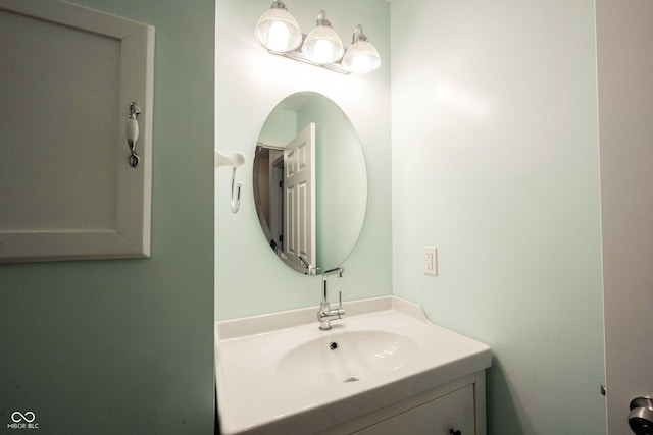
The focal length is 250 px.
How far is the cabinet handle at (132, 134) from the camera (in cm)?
44.1
